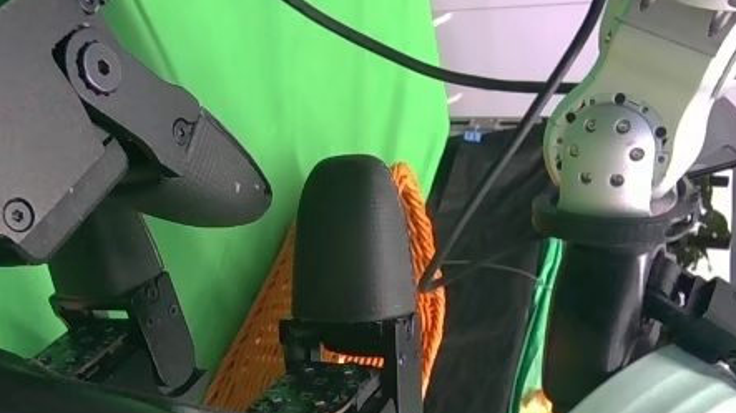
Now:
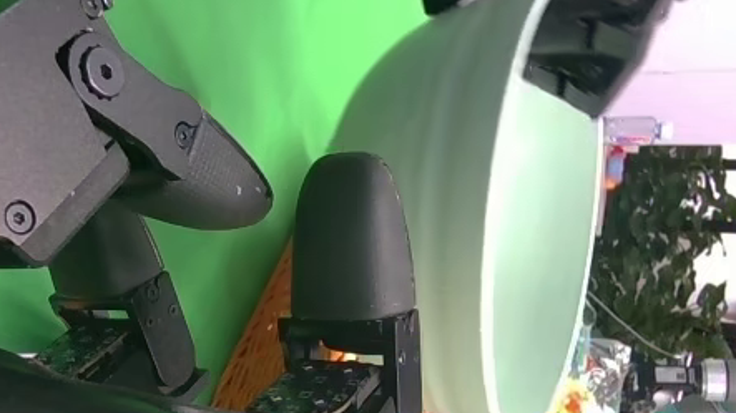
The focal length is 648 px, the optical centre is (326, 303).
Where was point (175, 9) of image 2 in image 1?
[169, 21]
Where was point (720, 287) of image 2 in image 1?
hidden
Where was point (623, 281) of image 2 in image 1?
hidden
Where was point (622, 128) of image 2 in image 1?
hidden
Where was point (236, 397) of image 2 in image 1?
out of view
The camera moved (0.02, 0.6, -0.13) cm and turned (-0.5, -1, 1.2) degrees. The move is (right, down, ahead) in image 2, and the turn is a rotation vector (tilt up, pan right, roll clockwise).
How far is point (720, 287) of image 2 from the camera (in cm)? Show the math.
In image 1: hidden, so can't triangulate
Depth by eye ~ 419.9 cm
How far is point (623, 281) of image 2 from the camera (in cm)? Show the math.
In image 1: hidden, so can't triangulate
Depth by eye ~ 425.6 cm
